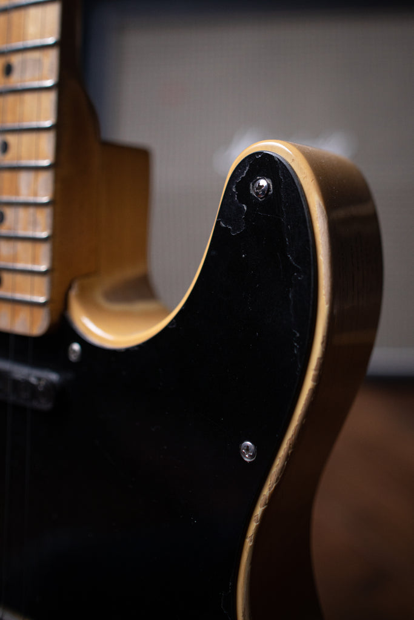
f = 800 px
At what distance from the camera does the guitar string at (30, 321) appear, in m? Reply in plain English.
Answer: From where the picture was taken, the guitar string at (30, 321) is about 0.295 m away.
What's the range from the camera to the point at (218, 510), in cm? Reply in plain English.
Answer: The z-distance from the camera to the point at (218, 510) is 25.4 cm.
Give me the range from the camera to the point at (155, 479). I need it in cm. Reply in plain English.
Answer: From where the picture was taken, the point at (155, 479) is about 26.9 cm away.
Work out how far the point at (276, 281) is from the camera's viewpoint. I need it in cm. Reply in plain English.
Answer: The point at (276, 281) is at a depth of 23.7 cm.
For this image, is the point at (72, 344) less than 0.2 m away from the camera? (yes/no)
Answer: no
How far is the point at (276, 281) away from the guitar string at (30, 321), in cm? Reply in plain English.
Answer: distance from the point at (276, 281) to the guitar string at (30, 321) is roughly 10.4 cm
